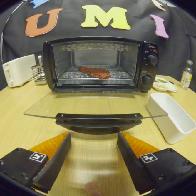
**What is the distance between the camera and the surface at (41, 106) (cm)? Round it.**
It's roughly 23 cm from the lens.

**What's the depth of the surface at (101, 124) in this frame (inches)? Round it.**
5 in.

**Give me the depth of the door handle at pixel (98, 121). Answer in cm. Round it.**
I'd say 13 cm.

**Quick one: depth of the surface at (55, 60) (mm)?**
It's roughly 254 mm from the lens.

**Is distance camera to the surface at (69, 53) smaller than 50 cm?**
Yep

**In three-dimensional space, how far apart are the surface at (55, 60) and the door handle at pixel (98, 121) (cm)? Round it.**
Somewhere around 25 cm.

